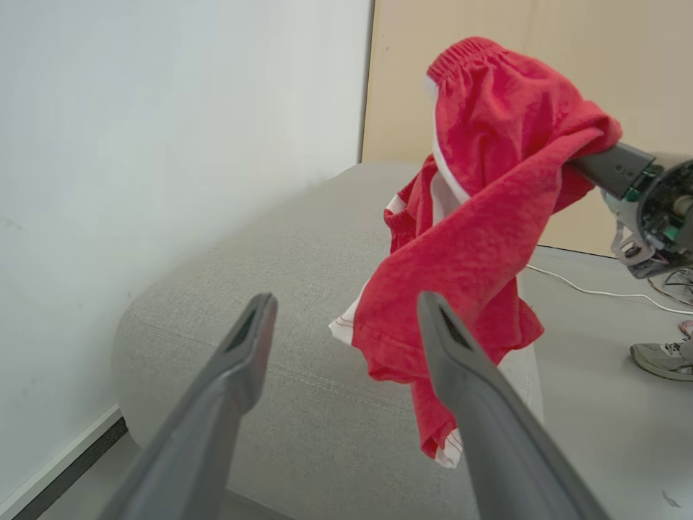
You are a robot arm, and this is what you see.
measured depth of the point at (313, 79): 1.064 meters
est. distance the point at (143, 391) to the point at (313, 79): 0.958 meters
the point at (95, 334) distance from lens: 0.548 meters
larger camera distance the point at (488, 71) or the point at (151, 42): the point at (151, 42)
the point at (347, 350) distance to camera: 0.393 meters
